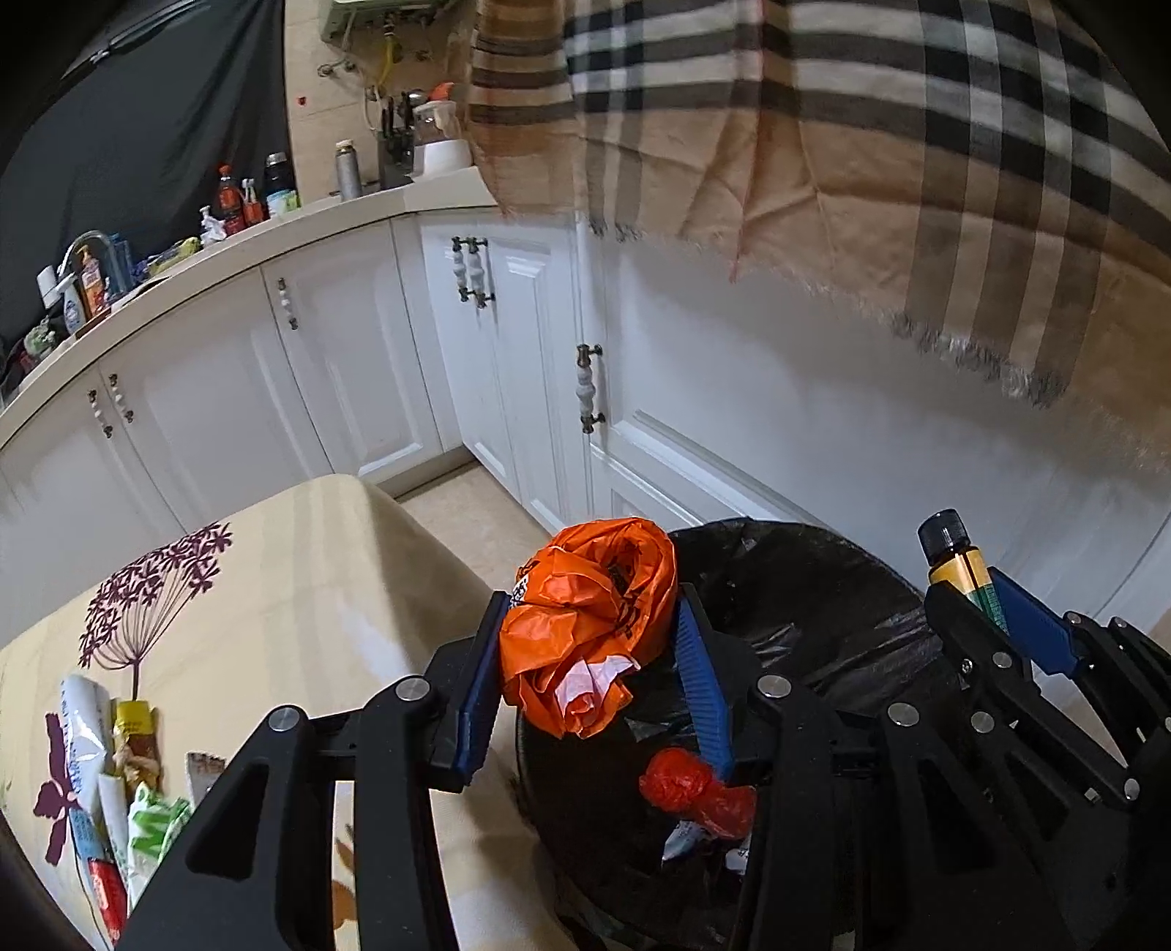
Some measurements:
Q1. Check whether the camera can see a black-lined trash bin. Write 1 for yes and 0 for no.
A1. 1

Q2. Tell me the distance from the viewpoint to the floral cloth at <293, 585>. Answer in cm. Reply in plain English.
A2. Its depth is about 18.2cm.

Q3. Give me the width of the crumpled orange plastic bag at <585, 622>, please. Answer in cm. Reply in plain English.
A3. I'd put it at 3.9cm.

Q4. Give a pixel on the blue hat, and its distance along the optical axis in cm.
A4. I don't see a blue hat.

